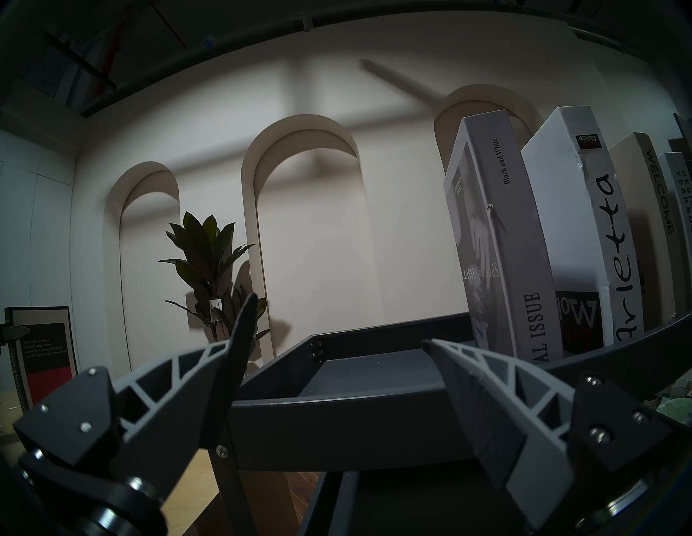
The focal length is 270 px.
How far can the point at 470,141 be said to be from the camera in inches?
8.33

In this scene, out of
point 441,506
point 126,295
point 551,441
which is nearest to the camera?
point 551,441

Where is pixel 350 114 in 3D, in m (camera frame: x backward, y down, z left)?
(-1.657, -1.020, -0.055)

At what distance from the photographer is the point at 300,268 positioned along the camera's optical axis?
180.9 cm

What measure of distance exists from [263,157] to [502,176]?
2.00 m

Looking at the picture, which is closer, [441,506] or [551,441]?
[551,441]

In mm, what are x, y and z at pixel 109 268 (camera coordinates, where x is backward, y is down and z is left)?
(-1857, -6, 1868)

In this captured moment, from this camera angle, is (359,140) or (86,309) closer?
(359,140)

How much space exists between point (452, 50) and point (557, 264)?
212.9 cm

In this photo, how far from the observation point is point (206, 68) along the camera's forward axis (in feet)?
6.04

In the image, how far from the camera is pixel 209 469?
1.006 ft

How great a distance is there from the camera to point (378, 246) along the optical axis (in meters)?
1.56

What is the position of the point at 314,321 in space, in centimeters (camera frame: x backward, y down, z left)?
(-176.7, 35.3, 18.9)

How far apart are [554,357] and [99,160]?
9.931 ft

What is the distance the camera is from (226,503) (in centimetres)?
19.4

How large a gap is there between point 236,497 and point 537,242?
329mm

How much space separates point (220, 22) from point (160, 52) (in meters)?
1.04

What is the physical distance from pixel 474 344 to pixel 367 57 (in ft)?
6.68

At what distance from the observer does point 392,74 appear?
164.9cm

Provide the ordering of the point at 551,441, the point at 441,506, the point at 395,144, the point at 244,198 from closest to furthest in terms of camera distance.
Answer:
the point at 551,441 < the point at 441,506 < the point at 395,144 < the point at 244,198

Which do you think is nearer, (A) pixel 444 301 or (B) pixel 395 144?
(A) pixel 444 301

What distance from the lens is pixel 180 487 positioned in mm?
264

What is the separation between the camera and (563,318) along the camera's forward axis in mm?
264
